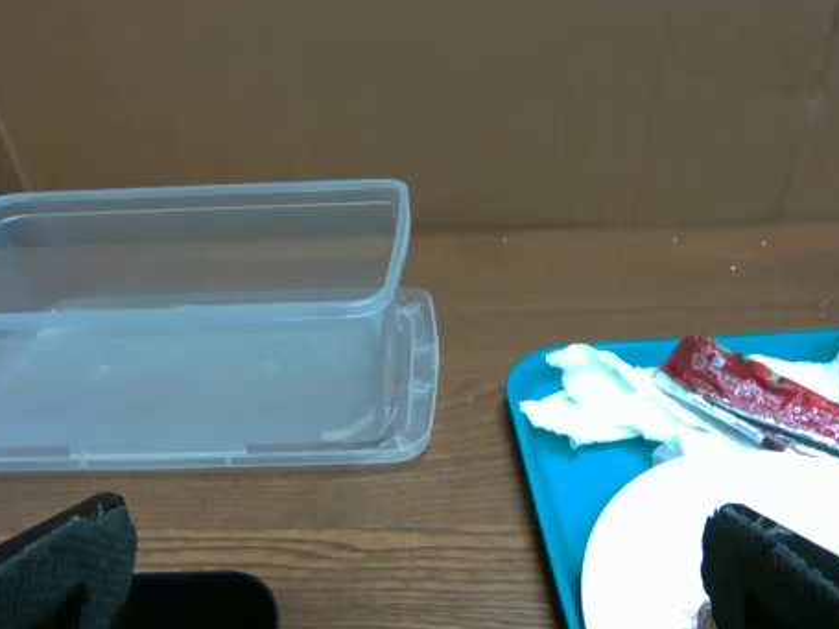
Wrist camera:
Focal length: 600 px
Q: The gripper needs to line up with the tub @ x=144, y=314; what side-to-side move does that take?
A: Left 0.137 metres
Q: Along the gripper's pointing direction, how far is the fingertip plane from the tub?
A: 0.193 metres
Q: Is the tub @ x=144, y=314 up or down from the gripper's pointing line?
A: Down
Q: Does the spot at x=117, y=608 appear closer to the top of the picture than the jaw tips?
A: No
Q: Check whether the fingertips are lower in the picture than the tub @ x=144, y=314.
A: Yes
